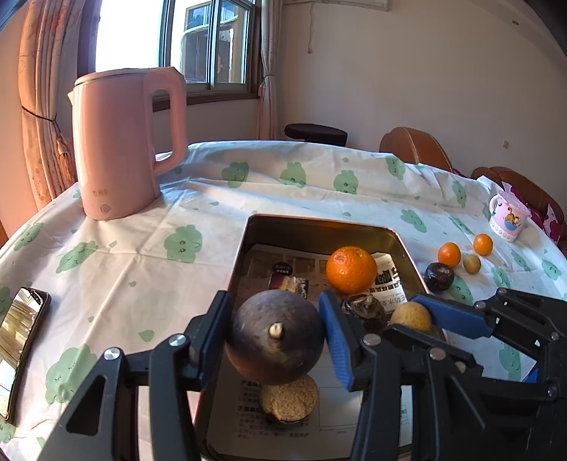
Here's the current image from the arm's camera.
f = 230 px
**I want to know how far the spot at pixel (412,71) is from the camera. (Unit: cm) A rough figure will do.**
167

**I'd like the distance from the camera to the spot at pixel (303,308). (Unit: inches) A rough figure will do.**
4

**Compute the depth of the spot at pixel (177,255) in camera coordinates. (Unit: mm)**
220

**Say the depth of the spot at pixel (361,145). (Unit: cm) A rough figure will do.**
230

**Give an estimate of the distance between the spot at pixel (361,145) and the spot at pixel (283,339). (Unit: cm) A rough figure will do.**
257

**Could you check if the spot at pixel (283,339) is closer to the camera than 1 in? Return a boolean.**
false

